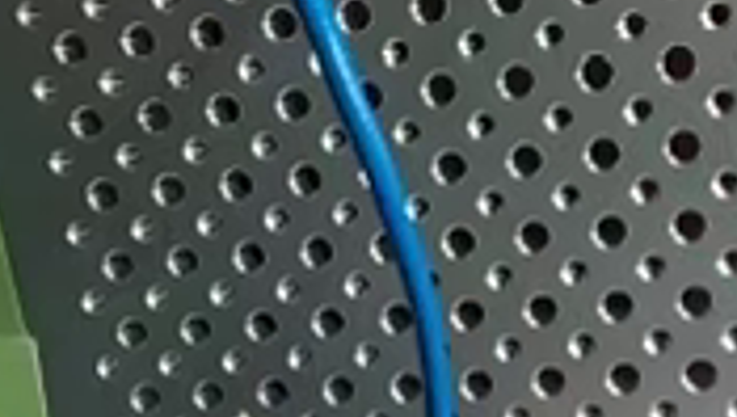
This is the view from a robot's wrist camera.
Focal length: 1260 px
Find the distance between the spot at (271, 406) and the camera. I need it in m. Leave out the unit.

0.362

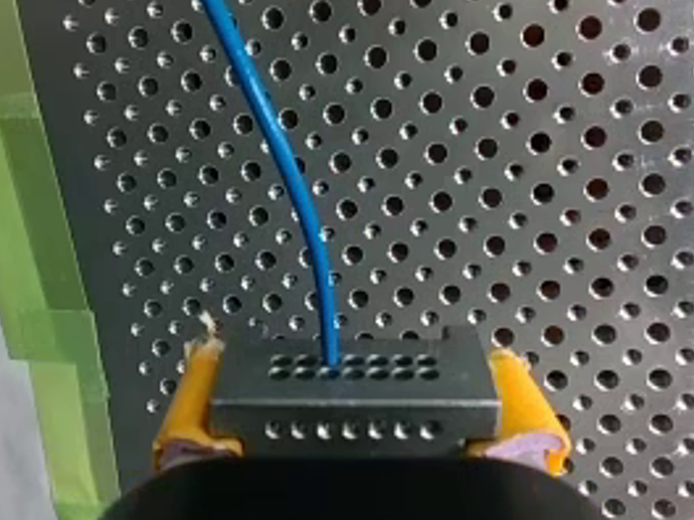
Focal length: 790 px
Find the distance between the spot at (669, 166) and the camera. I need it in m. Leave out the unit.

0.299

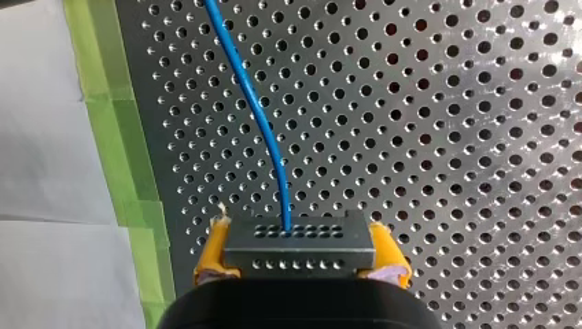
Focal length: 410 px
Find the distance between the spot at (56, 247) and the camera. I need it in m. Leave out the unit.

0.432

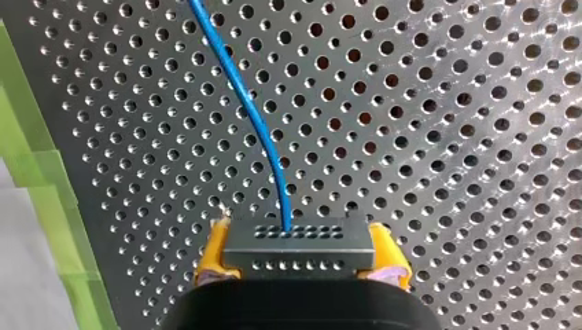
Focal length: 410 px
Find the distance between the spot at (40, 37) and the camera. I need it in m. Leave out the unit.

0.291

